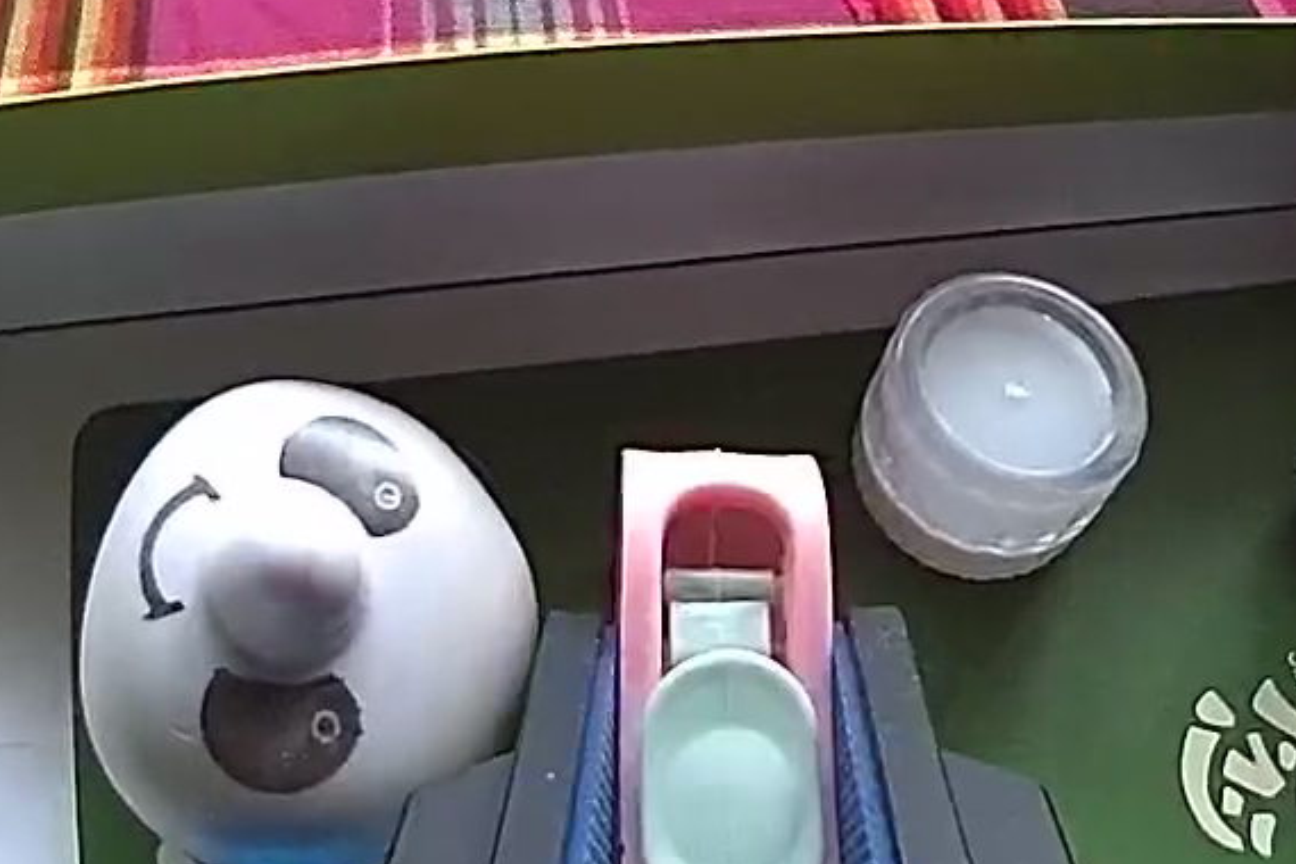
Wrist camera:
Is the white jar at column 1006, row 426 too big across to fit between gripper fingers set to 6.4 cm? no
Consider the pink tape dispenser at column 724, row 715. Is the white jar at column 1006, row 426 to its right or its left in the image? right
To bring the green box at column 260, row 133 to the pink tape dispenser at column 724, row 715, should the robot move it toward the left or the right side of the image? right
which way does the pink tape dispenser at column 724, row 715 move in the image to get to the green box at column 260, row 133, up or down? up
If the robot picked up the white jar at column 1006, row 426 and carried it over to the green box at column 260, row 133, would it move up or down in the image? up
